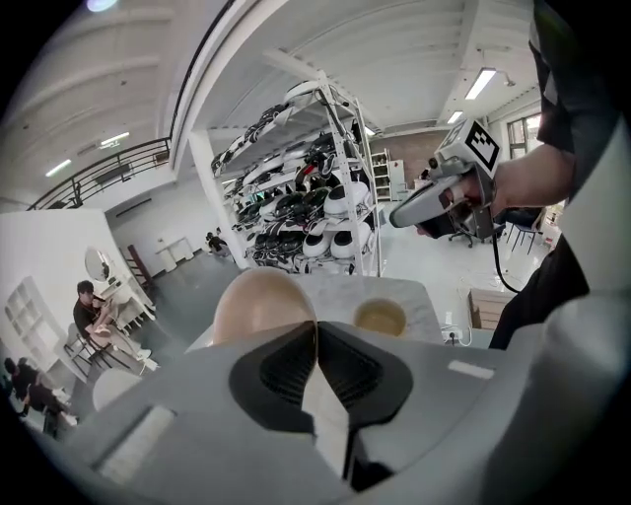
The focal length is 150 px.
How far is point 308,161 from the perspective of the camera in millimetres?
890

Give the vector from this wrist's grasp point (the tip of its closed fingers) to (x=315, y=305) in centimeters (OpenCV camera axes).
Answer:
(-0.3, 12.2, 33.3)

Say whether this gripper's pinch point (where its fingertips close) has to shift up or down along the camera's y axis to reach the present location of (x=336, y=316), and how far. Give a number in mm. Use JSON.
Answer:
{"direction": "down", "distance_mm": 131}

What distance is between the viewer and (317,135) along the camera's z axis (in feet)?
4.575

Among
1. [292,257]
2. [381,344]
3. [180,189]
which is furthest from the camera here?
[180,189]

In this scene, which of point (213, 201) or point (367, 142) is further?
point (213, 201)

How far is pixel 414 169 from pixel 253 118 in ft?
17.451

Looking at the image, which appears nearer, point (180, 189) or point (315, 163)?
point (315, 163)

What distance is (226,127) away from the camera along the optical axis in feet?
7.319

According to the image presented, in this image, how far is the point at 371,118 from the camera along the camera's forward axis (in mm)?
3189

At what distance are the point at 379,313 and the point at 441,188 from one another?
0.963ft

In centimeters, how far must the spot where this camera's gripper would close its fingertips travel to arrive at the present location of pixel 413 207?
16.8

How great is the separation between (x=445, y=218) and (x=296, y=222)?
1.162 metres

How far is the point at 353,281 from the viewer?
1.629ft

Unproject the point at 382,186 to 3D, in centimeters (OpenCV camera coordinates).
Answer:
(272.2, -249.3, 544.1)

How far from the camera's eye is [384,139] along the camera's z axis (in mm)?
4532

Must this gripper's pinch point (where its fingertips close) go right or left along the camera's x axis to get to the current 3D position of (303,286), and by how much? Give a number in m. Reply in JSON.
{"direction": "left", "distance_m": 0.050}

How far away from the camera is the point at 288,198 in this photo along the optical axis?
4.889 ft

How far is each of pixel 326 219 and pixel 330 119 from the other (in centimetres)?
69.9

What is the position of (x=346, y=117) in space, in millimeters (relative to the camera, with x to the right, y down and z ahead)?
(288, -1172, 1061)

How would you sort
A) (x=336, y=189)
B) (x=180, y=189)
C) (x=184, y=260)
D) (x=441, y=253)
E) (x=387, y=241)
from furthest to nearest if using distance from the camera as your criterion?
(x=184, y=260) > (x=180, y=189) > (x=387, y=241) > (x=441, y=253) > (x=336, y=189)

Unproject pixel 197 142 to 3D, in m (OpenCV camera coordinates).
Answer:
(-1.767, -1.613, 1.614)

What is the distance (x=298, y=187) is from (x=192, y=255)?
4.982 metres

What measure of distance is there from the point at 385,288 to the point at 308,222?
3.009 ft

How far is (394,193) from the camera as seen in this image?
5.260m

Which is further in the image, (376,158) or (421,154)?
(376,158)

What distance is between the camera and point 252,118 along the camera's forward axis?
2314 millimetres
